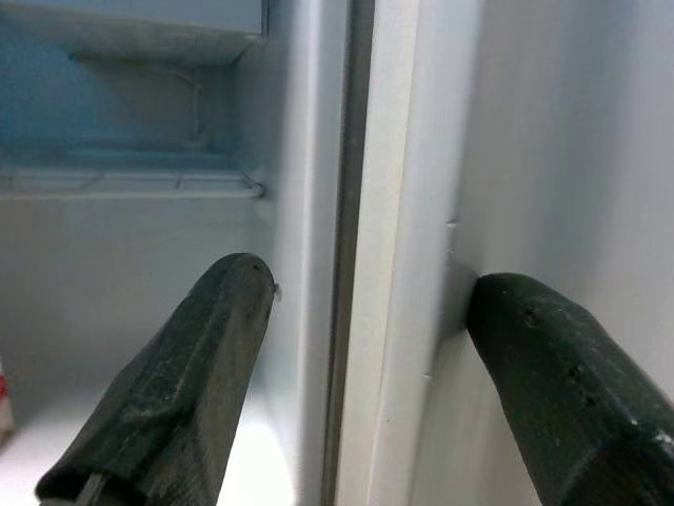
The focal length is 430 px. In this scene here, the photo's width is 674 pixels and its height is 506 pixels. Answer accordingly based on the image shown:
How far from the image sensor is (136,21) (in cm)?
25.0

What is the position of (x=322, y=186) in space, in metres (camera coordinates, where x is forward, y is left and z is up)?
(0.201, 0.007, 0.029)

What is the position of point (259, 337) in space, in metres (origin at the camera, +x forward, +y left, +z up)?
(0.089, 0.016, -0.019)

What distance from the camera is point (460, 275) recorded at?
8.8cm

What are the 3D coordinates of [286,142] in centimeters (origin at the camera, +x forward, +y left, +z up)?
(23.6, 2.8, 5.8)

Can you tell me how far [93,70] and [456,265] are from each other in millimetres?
484

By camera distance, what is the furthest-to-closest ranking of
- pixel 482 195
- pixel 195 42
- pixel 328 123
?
pixel 195 42 → pixel 328 123 → pixel 482 195

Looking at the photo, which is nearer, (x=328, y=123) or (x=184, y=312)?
(x=184, y=312)

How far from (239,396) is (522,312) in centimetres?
5.3

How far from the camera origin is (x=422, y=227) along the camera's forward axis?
83 mm

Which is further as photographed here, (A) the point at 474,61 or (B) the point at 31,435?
(B) the point at 31,435

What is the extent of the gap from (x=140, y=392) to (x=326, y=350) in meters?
0.173

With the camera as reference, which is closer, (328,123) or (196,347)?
(196,347)

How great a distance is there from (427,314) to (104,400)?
0.194ft

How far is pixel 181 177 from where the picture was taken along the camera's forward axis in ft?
1.207

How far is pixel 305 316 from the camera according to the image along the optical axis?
0.733 ft

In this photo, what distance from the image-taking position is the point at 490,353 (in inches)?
3.38

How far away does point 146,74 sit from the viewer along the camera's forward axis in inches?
18.23

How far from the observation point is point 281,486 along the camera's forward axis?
11.25 inches

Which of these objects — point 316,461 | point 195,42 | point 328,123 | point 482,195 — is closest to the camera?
point 482,195

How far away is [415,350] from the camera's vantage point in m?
0.090

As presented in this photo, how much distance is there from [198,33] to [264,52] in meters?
0.043

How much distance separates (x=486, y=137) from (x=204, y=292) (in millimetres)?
60
